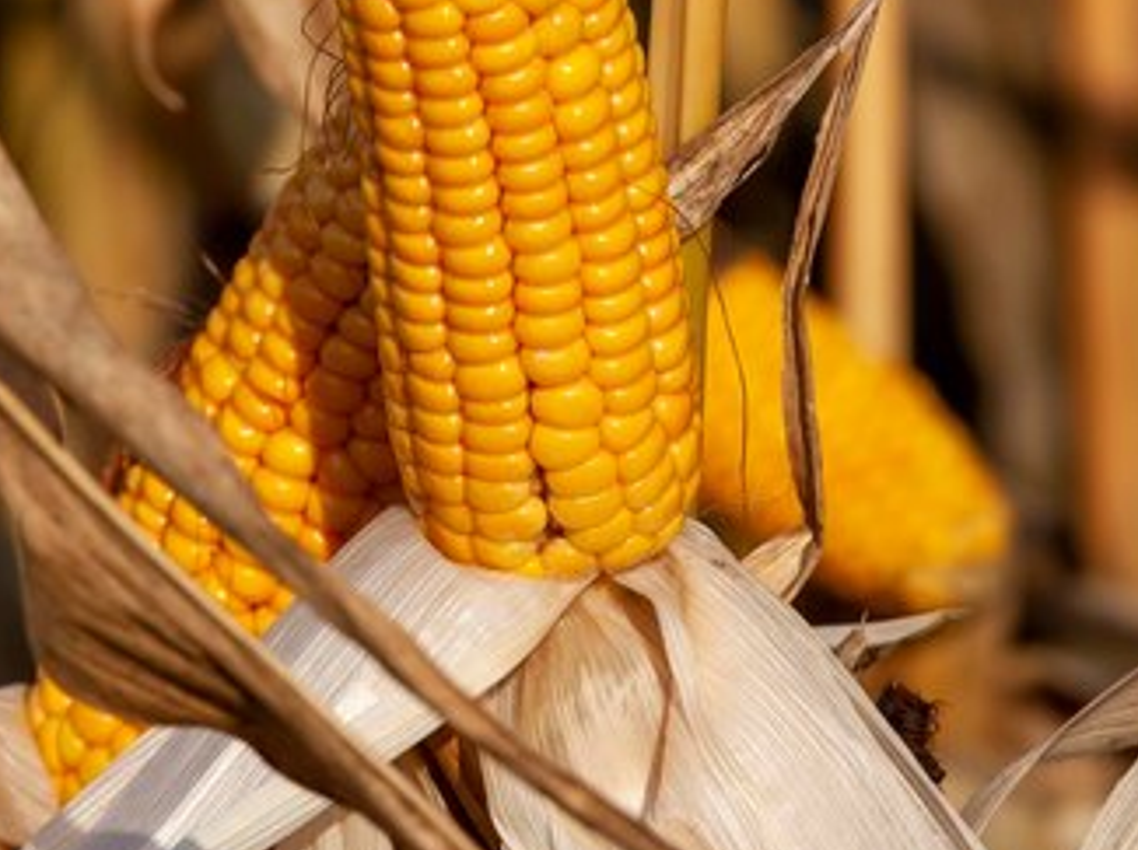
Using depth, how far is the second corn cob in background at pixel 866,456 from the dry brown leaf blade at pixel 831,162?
Approx. 18.8 centimetres.
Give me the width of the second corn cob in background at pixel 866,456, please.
Approx. 4.9 centimetres.
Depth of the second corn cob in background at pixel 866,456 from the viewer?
Approx. 89.4 centimetres.
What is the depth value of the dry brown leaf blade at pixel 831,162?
Approx. 71.4 centimetres.
